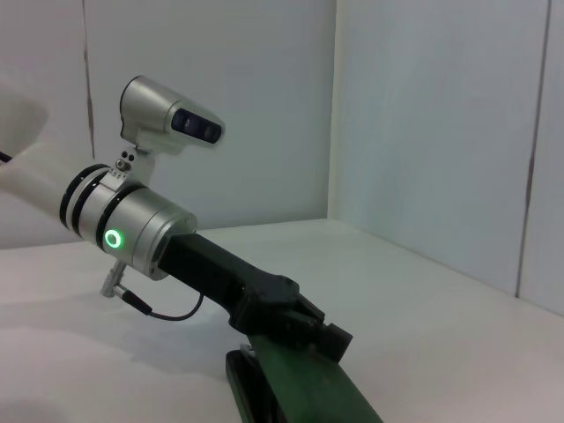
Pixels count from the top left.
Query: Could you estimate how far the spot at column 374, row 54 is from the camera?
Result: 30.2in.
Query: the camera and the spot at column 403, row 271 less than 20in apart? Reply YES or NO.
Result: NO.
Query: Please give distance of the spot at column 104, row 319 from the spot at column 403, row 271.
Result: 14.3in.
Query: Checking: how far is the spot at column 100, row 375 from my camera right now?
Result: 16.7in.
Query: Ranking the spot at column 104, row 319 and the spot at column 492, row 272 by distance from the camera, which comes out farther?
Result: The spot at column 492, row 272.
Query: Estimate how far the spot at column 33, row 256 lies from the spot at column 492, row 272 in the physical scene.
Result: 22.6in.
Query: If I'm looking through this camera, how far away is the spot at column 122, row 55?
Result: 28.2in.
